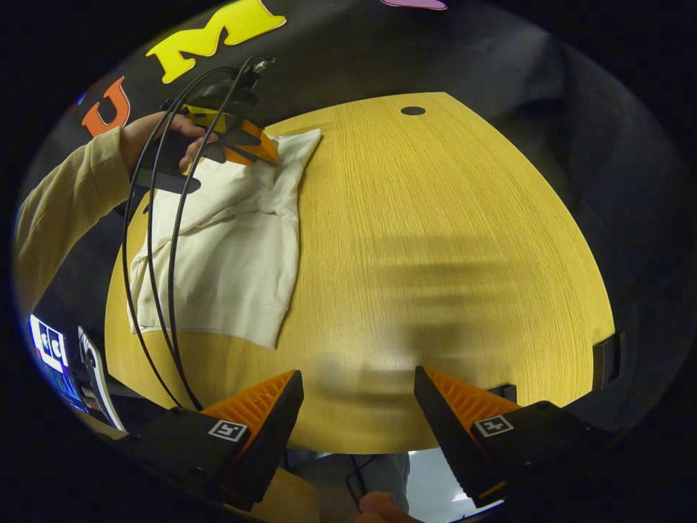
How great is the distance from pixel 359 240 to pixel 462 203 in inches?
5.76

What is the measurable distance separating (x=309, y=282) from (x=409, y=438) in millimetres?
230

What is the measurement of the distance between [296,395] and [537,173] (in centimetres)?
44.6

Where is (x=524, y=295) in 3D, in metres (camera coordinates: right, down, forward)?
(0.188, 0.040, 0.197)

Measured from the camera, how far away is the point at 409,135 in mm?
366

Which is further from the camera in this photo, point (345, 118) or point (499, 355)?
point (345, 118)

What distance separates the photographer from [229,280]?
29.9cm

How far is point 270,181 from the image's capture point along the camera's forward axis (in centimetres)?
34.7

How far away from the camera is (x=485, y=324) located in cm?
19.9

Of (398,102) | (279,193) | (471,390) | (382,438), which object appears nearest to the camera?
(471,390)

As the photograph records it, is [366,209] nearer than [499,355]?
No

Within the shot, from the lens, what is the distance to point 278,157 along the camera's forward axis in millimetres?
367

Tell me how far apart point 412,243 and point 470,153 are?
0.224 meters

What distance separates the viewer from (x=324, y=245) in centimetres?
29.4

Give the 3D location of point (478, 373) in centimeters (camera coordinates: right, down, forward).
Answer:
(12.6, 12.3, 17.8)

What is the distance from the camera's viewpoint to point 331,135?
0.425 meters

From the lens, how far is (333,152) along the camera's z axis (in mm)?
389

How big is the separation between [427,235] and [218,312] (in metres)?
0.297

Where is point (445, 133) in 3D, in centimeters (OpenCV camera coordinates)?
(17.7, -27.4, 35.0)

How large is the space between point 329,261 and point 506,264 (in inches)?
8.21

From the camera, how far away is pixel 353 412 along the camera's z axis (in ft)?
0.630

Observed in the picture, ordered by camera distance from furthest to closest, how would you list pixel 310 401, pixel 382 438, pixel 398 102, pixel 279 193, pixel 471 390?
pixel 398 102, pixel 279 193, pixel 310 401, pixel 382 438, pixel 471 390

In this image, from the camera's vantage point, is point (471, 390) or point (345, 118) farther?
point (345, 118)
